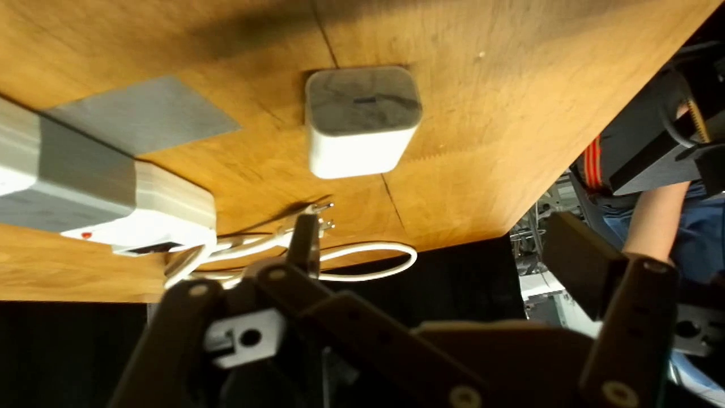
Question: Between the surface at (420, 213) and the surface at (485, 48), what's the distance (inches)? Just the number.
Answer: 10.1

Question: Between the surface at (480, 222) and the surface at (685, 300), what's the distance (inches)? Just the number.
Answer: 15.6

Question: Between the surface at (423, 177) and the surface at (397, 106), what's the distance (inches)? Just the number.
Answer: 5.7

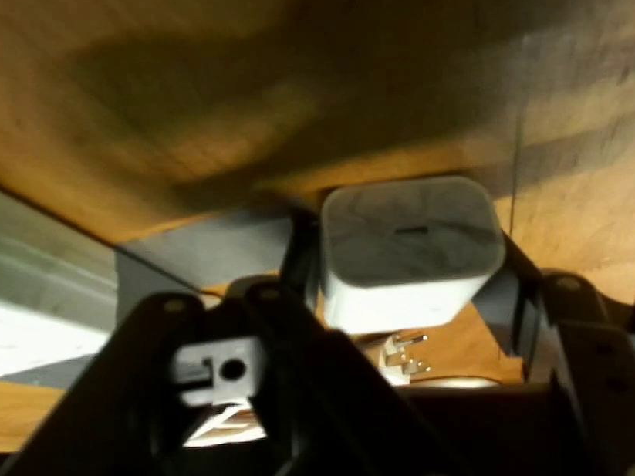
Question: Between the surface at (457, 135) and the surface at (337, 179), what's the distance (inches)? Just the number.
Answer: 1.2

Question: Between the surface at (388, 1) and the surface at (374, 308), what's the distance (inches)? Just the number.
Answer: 3.0

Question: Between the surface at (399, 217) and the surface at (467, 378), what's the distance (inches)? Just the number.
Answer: 15.2

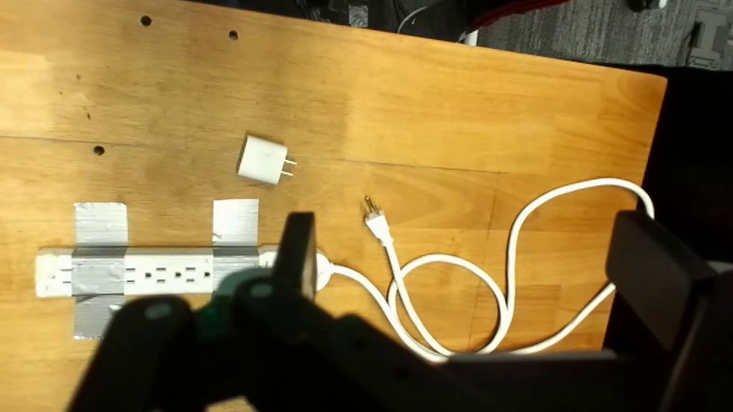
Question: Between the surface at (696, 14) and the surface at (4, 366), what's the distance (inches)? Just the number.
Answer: 78.9

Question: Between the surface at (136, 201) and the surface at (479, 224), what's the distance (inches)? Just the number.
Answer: 15.5

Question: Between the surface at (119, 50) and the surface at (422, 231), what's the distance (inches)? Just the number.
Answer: 14.8

